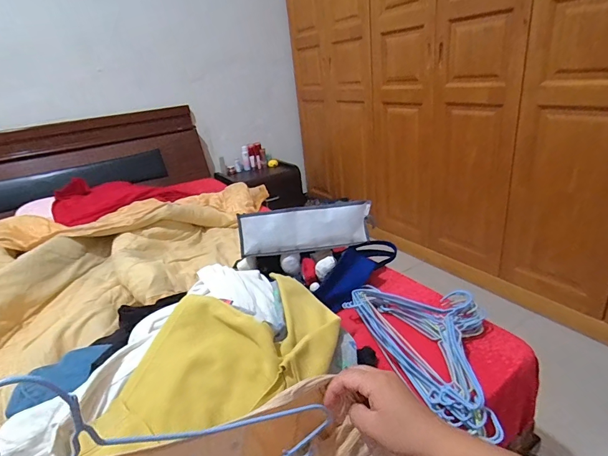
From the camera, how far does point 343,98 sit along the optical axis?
2.337m

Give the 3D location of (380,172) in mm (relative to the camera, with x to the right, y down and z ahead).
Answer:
(461, -333, 2207)

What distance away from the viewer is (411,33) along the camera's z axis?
1.724m

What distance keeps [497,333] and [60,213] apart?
1.883 metres

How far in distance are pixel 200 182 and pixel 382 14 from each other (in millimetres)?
1295

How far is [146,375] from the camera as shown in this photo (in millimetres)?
505

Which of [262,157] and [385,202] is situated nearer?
[385,202]

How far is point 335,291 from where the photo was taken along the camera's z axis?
102.3 centimetres

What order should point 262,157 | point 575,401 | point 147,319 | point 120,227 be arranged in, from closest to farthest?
point 147,319, point 120,227, point 575,401, point 262,157

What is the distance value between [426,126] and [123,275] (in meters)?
1.526

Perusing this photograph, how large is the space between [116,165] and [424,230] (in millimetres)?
1881

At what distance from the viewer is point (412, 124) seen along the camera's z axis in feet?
6.267

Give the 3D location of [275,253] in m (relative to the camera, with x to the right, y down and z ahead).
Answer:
(-0.078, 0.068, 0.986)

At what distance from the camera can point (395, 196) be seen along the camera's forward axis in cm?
216.9

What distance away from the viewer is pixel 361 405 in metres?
0.401

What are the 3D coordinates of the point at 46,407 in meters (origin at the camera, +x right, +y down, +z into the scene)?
(-0.332, 0.232, 0.471)

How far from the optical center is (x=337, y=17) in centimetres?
210.0

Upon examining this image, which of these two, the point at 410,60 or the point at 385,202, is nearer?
the point at 410,60

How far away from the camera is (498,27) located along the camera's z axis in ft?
4.541

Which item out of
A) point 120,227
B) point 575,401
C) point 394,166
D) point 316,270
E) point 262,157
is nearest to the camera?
point 316,270

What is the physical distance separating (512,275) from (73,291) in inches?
70.99

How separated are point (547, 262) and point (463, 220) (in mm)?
415

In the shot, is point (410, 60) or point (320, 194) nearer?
point (410, 60)
